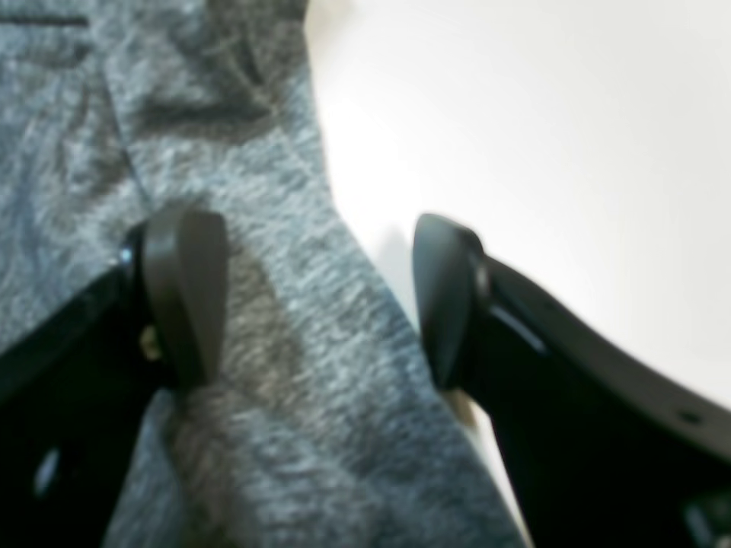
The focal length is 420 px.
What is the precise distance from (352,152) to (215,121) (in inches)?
1.53

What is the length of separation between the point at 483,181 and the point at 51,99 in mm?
124

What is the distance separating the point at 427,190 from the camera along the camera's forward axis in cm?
12.0

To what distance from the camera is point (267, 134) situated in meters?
0.11

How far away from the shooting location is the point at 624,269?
117 millimetres

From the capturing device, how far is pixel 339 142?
0.12 metres

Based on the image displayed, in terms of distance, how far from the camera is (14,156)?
10.3 centimetres

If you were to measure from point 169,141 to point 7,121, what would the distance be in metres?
0.05

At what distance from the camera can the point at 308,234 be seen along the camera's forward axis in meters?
0.10

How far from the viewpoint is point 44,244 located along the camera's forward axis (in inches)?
3.76

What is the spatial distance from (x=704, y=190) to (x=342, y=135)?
100mm

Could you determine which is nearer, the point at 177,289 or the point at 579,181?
the point at 177,289

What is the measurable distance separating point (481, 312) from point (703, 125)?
100 mm

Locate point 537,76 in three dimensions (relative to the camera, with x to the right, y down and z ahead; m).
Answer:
(0.050, -0.059, 0.130)

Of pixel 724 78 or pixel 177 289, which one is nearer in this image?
pixel 177 289

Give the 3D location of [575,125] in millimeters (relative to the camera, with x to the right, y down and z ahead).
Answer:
(59, -43, 127)

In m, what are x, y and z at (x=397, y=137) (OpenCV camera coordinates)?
(0.009, -0.040, 0.123)

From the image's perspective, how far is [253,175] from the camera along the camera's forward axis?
104mm

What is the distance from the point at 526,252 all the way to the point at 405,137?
4.6cm

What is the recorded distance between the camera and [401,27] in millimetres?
132

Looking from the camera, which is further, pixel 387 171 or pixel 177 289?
pixel 387 171
